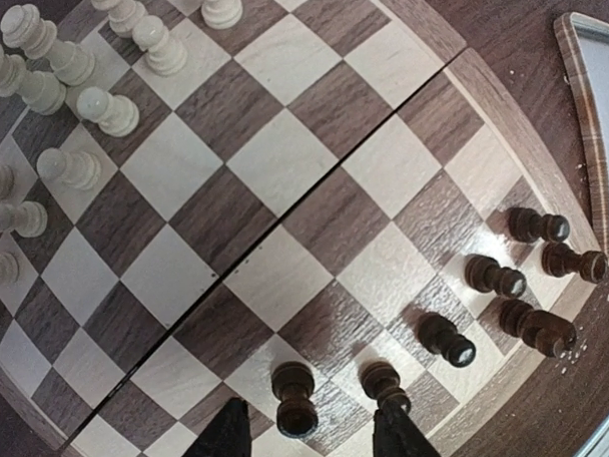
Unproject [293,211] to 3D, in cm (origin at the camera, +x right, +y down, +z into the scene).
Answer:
(-0.4, -0.6, 12.2)

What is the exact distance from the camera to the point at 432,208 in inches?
4.96

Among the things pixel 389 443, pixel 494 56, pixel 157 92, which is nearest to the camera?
pixel 389 443

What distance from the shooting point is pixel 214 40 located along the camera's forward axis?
0.12 meters

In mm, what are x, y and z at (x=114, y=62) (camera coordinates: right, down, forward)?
(-79, -70, 115)

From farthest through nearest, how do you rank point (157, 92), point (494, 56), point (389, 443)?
point (494, 56), point (157, 92), point (389, 443)

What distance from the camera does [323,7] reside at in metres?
0.12

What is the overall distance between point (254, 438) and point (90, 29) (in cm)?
19.5

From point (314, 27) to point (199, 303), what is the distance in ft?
0.38

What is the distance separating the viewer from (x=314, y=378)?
4.82 inches

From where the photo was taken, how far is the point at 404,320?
0.419 ft

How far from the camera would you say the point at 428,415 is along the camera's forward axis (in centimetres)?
13.1

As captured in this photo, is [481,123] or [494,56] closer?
[481,123]

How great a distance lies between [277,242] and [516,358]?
0.13m

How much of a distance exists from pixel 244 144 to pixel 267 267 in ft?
0.15

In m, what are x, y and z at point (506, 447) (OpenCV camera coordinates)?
(0.135, 0.145, 0.164)

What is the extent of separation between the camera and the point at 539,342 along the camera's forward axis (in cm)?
10.4

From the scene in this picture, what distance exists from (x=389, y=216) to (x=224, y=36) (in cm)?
9.6

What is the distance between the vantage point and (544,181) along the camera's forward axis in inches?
5.12

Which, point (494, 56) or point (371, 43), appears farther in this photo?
point (494, 56)

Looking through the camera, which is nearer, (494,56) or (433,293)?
(433,293)

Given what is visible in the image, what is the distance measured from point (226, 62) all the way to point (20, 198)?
0.11 m

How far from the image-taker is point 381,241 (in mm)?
125
